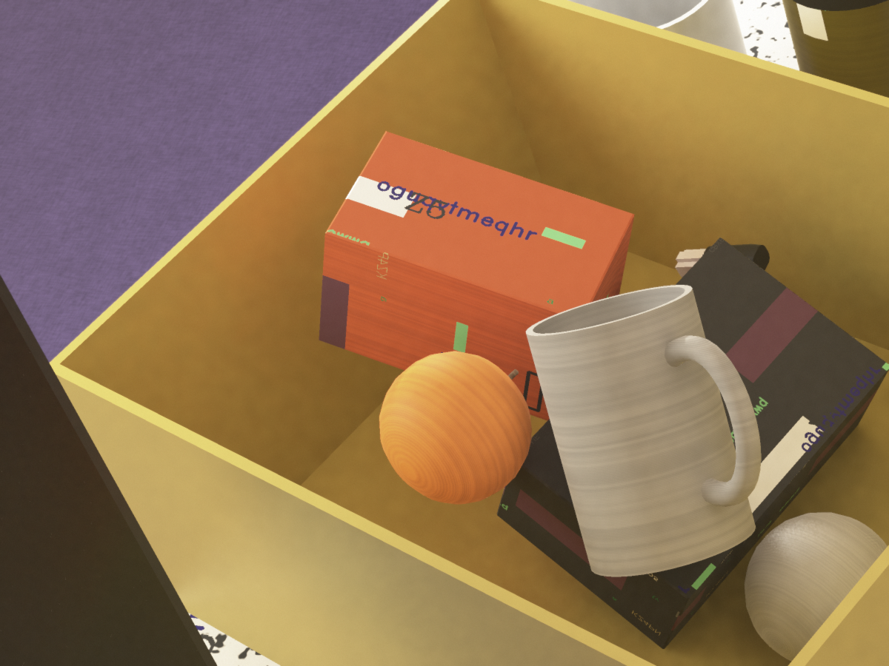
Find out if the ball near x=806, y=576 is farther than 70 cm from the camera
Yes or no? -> Yes.
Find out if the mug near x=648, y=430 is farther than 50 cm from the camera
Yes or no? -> Yes.
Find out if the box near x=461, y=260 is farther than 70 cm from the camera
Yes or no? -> Yes.
